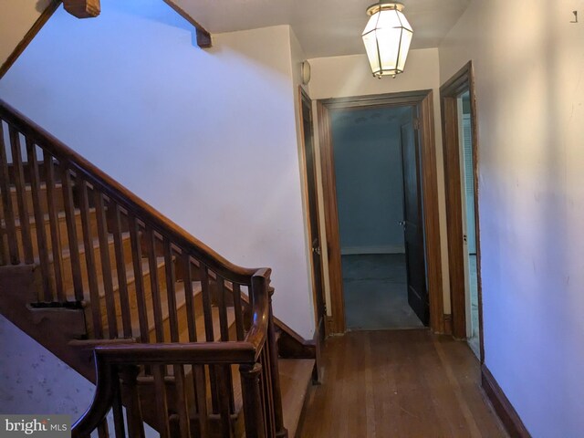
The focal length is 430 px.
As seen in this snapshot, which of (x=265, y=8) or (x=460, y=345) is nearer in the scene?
(x=265, y=8)

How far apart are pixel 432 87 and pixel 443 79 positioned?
0.17 m

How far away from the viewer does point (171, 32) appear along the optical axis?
2.95 metres

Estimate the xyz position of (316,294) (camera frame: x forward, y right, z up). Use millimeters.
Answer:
(3381, 191, -596)

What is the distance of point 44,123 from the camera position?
3186 millimetres

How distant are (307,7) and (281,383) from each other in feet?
7.56

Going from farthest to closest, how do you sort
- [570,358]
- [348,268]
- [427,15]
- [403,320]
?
1. [348,268]
2. [403,320]
3. [427,15]
4. [570,358]

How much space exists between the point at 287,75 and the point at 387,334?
7.80 ft

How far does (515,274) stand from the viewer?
2.13 m

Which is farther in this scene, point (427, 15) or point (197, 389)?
point (427, 15)

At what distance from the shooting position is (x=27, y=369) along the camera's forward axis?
9.77ft

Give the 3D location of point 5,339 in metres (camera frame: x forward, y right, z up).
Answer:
(2.96, -1.98, -0.84)

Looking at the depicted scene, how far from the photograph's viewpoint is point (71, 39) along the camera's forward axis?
309 centimetres

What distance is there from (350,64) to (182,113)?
149 centimetres

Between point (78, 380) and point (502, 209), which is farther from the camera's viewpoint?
point (78, 380)

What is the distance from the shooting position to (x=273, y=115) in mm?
2902

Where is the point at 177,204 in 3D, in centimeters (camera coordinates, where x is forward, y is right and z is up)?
(312, -84, 10)

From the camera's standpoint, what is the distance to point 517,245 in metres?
2.08

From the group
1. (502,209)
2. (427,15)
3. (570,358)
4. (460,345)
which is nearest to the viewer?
(570,358)

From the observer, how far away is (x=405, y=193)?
4.34m

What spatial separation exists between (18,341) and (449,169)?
3.41 m

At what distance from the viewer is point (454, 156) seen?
3.38 metres

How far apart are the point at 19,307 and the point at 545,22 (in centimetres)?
267
